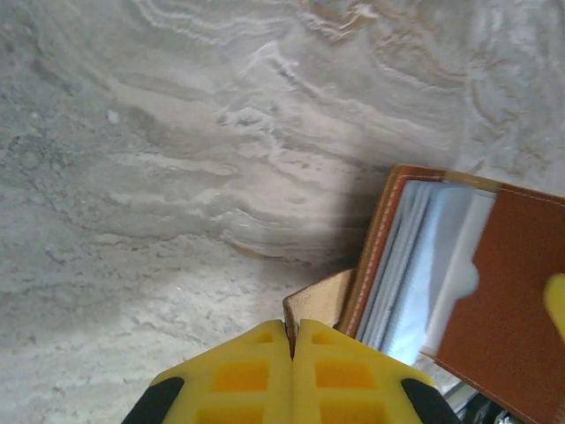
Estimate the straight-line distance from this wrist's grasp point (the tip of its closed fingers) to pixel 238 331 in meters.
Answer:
0.039

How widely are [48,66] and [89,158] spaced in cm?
2.0

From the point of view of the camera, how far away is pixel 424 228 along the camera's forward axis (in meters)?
0.129

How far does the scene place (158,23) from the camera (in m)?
0.079

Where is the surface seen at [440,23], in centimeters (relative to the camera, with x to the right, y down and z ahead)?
(6.0, -7.4, 13.4)

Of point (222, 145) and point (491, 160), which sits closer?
point (222, 145)

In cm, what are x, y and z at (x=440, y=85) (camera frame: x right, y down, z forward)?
(6.6, -5.4, 14.7)

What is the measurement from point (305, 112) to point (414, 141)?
2.45 inches

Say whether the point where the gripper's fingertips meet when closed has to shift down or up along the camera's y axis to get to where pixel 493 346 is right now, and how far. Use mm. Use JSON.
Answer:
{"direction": "down", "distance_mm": 22}

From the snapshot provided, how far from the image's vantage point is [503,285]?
143 millimetres

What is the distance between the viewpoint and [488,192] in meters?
0.147

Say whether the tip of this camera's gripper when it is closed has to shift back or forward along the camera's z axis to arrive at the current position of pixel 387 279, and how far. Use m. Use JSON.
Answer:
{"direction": "forward", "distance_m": 0.040}

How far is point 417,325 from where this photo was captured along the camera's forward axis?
0.147 meters

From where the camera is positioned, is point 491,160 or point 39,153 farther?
point 491,160

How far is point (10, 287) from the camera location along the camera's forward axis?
0.079 meters

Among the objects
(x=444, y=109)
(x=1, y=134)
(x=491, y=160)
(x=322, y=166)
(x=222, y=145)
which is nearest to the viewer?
(x=1, y=134)

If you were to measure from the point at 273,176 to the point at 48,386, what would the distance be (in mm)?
86

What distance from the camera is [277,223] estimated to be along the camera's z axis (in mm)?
120

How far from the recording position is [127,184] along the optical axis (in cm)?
8.7

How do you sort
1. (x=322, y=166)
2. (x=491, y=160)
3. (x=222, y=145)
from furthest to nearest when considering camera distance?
(x=491, y=160), (x=322, y=166), (x=222, y=145)

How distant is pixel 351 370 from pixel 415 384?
14 millimetres

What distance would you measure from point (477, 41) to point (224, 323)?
0.521 ft

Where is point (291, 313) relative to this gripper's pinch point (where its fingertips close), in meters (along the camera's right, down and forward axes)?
(0.000, -0.008, 0.001)

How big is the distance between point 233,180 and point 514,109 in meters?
0.176

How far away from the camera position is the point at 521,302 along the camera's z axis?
139mm

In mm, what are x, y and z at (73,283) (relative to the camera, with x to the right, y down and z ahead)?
(-54, 18, 87)

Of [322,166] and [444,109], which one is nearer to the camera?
[322,166]
